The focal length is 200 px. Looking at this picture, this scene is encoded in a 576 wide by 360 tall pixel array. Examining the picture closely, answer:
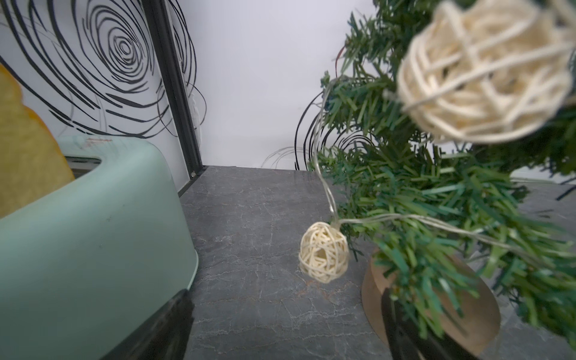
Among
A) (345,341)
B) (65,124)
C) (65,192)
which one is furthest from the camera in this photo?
(65,124)

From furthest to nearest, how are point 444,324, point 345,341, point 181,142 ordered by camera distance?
1. point 181,142
2. point 345,341
3. point 444,324

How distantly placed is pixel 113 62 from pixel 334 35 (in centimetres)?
40.2

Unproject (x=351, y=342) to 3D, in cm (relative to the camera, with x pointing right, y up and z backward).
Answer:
(6.4, -14.7, -19.8)

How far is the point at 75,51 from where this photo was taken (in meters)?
0.280

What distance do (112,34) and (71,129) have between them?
0.542 feet

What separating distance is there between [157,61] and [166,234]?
0.400 m

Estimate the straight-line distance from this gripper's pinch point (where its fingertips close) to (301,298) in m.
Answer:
0.159

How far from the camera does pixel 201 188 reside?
0.427 metres

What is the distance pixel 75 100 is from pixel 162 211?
24.8 centimetres

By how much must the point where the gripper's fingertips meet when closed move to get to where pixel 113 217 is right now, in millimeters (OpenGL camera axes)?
(-115, 28, -39)

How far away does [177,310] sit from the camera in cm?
8.2

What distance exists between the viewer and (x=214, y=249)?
0.963 feet

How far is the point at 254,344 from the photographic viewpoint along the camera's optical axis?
0.647ft

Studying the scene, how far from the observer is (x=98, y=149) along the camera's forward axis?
168 mm

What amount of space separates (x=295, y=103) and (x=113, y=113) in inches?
13.69

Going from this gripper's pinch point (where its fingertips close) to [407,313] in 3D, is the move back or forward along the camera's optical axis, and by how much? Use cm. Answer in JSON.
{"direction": "back", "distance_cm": 2.2}

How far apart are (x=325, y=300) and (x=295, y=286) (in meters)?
0.037

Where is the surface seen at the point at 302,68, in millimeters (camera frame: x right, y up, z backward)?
(37, 235, -444)

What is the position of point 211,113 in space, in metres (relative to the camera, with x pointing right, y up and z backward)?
(-0.191, 0.164, -0.514)

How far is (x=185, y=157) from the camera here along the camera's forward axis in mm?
526

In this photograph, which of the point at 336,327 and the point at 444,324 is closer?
the point at 444,324

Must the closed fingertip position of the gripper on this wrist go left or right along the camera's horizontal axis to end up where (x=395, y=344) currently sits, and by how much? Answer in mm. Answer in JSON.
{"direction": "right", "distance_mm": 45}

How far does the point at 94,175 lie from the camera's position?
13.6 cm

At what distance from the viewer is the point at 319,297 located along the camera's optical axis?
0.235 meters

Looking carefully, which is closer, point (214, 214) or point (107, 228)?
point (107, 228)
